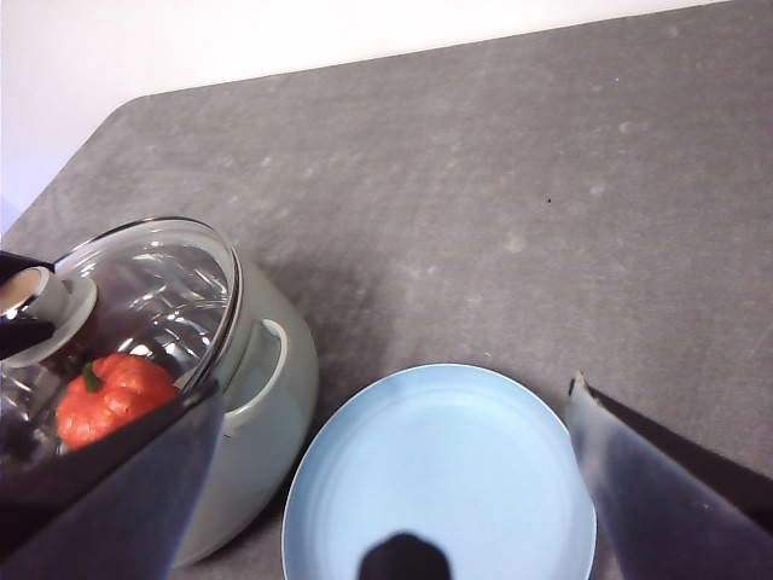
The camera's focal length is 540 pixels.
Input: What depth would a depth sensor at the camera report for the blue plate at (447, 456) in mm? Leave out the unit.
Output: 380
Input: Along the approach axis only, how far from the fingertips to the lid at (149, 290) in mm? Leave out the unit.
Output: 306
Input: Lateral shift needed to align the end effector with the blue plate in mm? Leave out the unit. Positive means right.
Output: +36
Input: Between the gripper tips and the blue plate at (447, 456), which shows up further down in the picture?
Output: the blue plate at (447, 456)
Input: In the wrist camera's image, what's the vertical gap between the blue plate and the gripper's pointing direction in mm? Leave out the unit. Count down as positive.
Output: +174
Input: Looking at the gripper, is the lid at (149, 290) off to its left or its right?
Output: left
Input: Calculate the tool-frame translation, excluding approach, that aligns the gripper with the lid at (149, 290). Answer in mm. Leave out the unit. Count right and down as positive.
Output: (-203, +93)
